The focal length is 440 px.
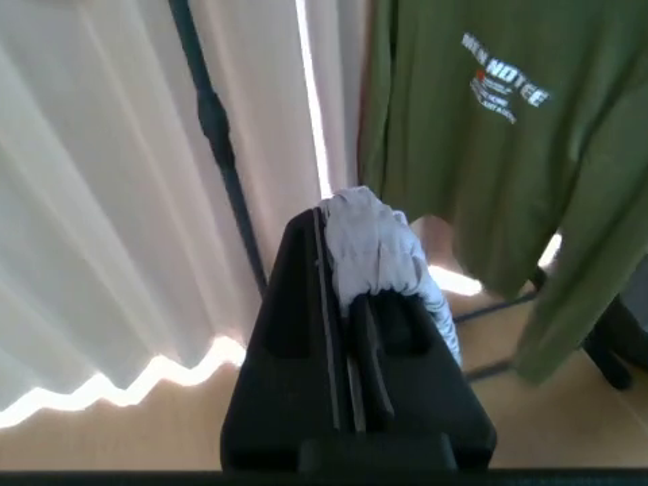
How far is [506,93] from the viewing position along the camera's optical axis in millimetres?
595

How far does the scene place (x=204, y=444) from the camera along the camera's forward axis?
111.9cm

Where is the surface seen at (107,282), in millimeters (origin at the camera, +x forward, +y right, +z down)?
(953, -489, 90)

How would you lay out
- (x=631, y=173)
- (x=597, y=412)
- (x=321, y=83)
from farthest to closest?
(x=597, y=412) > (x=321, y=83) > (x=631, y=173)

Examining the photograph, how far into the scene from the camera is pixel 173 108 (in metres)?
0.68

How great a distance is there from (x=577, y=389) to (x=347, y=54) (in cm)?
96.2

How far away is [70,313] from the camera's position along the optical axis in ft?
3.18

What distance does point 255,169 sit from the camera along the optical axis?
0.86 meters

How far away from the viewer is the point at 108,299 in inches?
39.56

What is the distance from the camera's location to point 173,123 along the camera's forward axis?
703mm

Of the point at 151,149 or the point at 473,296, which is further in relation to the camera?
the point at 473,296

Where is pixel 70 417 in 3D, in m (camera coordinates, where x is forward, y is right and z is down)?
(1.185, -0.717, 0.495)

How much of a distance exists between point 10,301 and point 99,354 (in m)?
0.30

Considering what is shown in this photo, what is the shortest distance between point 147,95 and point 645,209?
0.71 m

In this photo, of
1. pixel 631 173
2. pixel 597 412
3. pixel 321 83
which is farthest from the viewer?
pixel 597 412

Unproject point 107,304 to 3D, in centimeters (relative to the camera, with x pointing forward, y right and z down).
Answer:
(101.4, -52.0, 14.8)

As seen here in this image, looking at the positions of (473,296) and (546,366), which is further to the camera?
(473,296)

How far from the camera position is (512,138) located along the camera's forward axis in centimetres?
62.8

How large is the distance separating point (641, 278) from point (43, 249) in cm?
123.7

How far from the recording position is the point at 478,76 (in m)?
0.61

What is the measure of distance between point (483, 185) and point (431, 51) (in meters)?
0.22

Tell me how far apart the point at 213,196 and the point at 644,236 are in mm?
677
